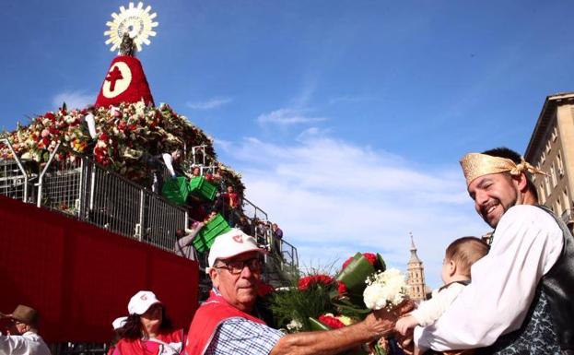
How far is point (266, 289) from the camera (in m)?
3.703
